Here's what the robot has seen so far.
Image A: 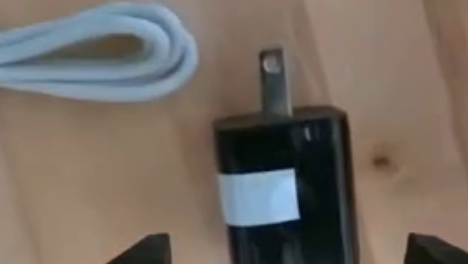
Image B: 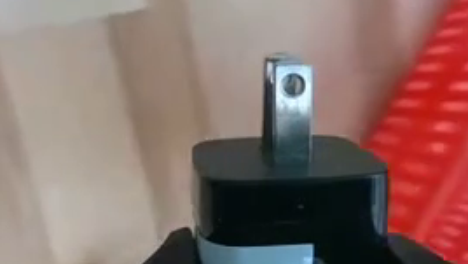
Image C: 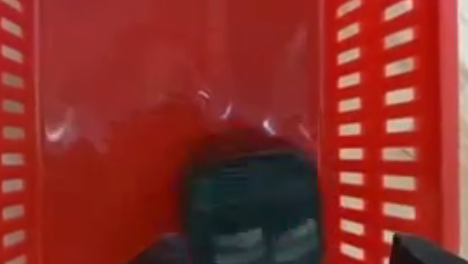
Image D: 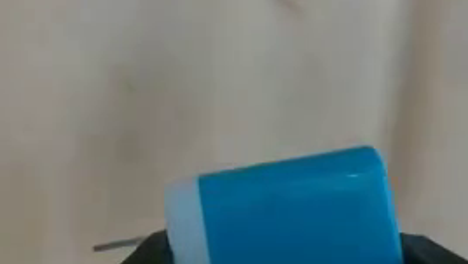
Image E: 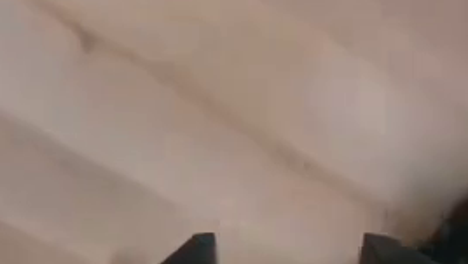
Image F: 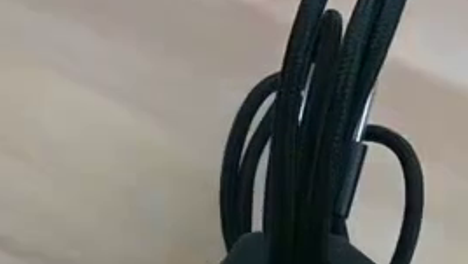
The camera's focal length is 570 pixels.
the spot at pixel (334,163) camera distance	99 millimetres
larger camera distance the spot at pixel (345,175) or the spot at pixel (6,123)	the spot at pixel (6,123)
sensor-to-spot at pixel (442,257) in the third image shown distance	92 millimetres
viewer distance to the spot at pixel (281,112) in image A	150 millimetres
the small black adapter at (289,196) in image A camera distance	142 millimetres
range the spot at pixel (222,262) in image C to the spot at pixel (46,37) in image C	84 millimetres
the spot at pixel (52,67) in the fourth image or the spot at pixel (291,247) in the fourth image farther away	the spot at pixel (52,67) in the fourth image
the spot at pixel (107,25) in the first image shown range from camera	143 millimetres
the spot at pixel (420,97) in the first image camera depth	161 millimetres
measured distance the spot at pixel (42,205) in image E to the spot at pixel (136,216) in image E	40 millimetres
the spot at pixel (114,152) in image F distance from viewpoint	155 millimetres
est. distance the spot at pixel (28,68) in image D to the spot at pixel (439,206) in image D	121 millimetres
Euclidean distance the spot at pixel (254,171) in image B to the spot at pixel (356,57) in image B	121 millimetres
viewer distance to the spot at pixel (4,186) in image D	148 millimetres
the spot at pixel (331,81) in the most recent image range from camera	102 millimetres
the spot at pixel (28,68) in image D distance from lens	148 millimetres
